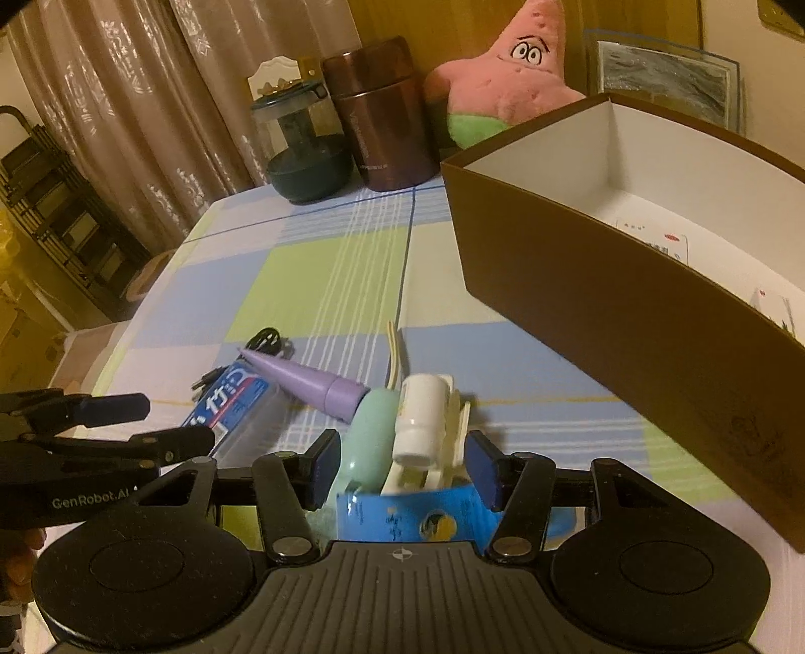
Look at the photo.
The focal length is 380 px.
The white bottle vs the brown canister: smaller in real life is the white bottle.
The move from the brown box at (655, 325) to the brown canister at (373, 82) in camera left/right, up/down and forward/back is 15.4 cm to the left, 29.0 cm up and 19.5 cm forward.
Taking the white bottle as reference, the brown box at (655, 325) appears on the right side in the photo.
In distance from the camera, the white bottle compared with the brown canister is closer.
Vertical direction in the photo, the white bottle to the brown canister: up.
